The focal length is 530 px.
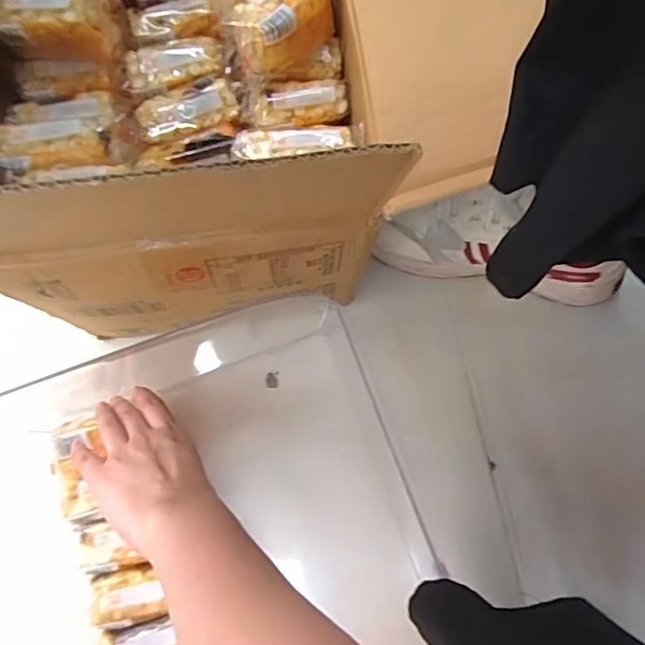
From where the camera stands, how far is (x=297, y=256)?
0.342 meters

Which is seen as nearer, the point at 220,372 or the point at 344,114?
the point at 344,114

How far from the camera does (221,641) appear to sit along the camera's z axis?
20.6cm

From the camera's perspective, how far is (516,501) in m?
0.482

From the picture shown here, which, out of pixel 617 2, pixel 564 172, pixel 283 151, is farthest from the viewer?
pixel 283 151

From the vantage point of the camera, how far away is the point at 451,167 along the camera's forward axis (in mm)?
311

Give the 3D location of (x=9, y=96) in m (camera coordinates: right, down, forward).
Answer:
(-0.249, -0.180, 0.409)

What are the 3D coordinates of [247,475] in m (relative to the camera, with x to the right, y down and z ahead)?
(-0.067, 0.137, 0.480)

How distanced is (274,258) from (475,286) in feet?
0.838

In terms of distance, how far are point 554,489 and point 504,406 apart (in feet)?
0.267

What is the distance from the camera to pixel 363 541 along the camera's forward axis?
46.4cm

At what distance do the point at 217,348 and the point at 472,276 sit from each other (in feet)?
0.834

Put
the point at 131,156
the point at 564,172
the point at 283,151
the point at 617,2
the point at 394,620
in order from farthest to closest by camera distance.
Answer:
the point at 394,620 > the point at 131,156 > the point at 283,151 > the point at 564,172 > the point at 617,2

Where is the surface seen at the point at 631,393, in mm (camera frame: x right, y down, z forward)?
(282, 65, 497)

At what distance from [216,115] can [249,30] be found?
0.071 m

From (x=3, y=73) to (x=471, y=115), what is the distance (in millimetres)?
357

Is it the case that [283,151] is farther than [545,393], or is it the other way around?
[545,393]

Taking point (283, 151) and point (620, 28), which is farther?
point (283, 151)

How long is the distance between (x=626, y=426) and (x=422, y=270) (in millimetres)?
230

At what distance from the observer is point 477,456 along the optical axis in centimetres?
49.7

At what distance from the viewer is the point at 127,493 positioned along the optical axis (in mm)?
323

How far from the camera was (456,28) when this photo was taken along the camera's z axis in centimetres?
32.1

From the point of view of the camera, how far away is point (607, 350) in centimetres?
50.7
